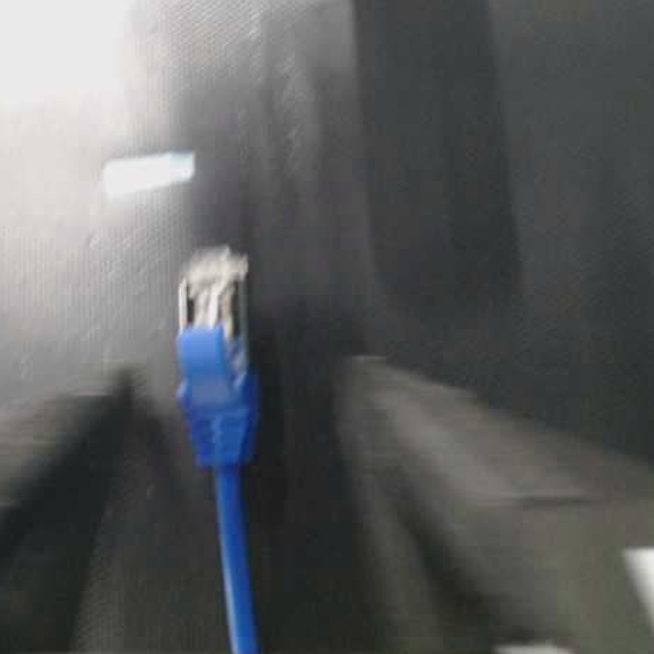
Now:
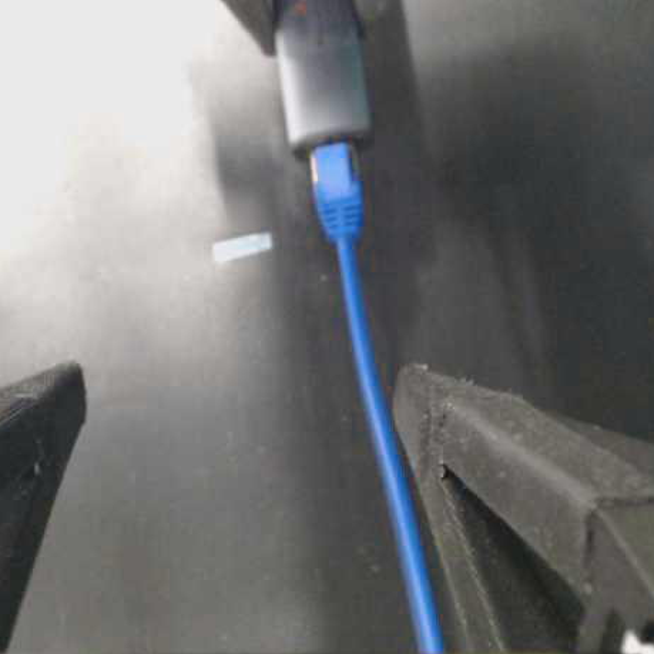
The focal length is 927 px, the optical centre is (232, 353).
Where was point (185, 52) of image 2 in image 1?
out of view
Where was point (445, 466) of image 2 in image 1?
on the gripper
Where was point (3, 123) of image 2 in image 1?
out of view
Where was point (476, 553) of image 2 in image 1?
on the gripper
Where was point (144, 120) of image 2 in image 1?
out of view
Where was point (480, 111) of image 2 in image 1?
out of view
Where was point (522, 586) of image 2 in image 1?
on the gripper
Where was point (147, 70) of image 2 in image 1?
out of view
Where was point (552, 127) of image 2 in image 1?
out of view
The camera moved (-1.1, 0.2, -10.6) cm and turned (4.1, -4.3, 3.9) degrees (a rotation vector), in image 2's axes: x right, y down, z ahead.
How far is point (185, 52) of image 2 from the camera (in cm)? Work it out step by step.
In image 1: out of view, so can't triangulate
Estimated depth ~ 30.8 cm
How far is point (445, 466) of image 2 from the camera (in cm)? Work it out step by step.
In image 1: it moves with the camera, so can't triangulate
Estimated depth ~ 13.6 cm
